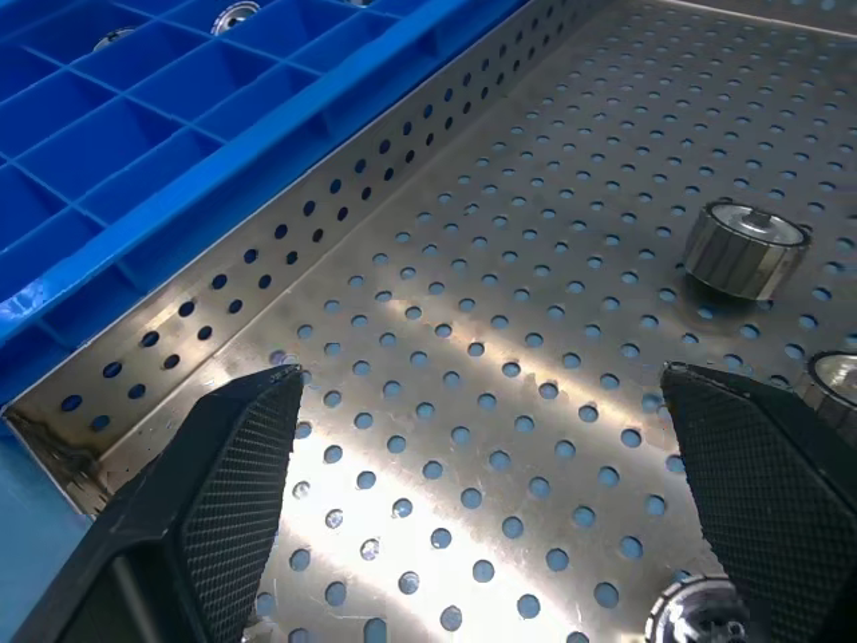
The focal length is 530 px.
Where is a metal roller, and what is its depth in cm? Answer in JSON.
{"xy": [742, 251], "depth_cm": 19.0}
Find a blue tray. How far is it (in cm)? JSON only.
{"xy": [123, 127], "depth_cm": 26.5}
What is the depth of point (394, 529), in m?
0.18
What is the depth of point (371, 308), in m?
0.23
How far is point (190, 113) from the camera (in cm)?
28.6
